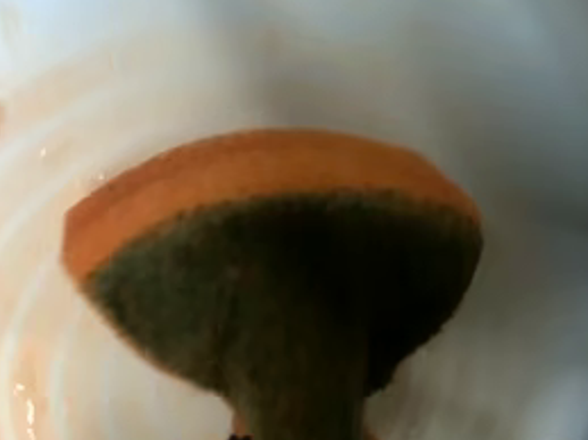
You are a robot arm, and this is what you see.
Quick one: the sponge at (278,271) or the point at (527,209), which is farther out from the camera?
The point at (527,209).
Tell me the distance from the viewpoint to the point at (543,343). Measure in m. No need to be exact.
0.14m.
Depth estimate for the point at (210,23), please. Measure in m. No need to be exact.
0.11m.
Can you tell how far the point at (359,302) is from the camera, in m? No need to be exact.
0.11m.
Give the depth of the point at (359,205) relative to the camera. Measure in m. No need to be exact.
0.10m.
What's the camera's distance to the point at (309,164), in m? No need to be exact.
0.11m.
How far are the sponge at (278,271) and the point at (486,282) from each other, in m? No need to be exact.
0.05m.
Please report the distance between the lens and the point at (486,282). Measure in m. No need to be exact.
0.13m.
